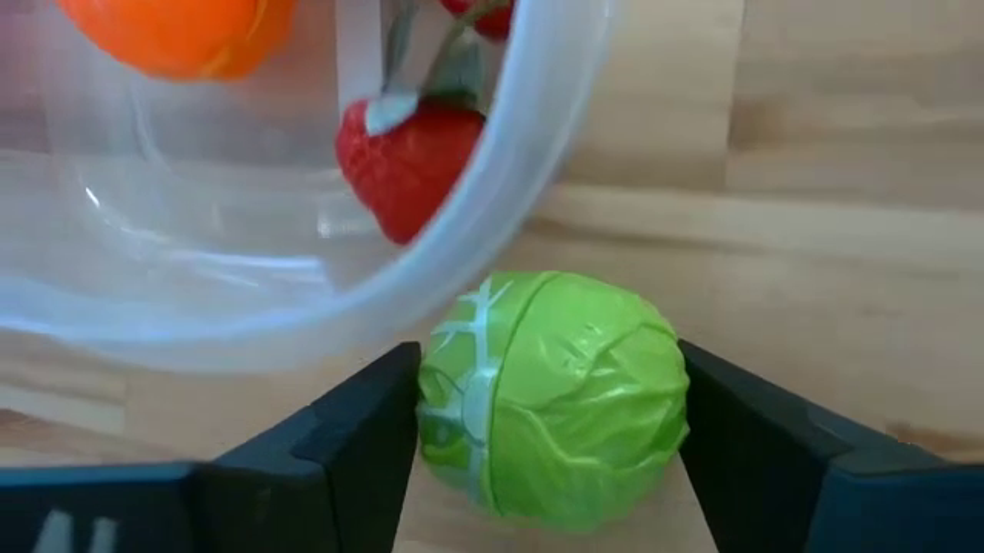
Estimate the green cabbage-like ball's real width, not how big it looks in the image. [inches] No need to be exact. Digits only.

2

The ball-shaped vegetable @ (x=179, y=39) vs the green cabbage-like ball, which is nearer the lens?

green cabbage-like ball

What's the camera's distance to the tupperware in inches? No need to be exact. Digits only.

6

